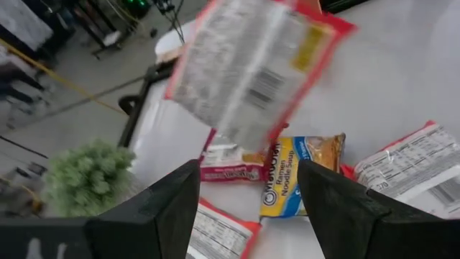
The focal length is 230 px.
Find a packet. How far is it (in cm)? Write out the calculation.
Pixel: (261, 47)
Endpoints: (198, 20), (306, 93)
Span in the image = √((306 − 198)² + (93 − 20)²) = 130 px
Physical span ≈ 10.0 cm
Depth = focal length × physical span / span in the image = 230 × 10.0 / 130 = 17.7 cm
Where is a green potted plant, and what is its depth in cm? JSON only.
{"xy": [88, 178], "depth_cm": 35.2}
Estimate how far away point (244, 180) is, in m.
0.367
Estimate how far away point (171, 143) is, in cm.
49.8
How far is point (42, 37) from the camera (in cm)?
427.2
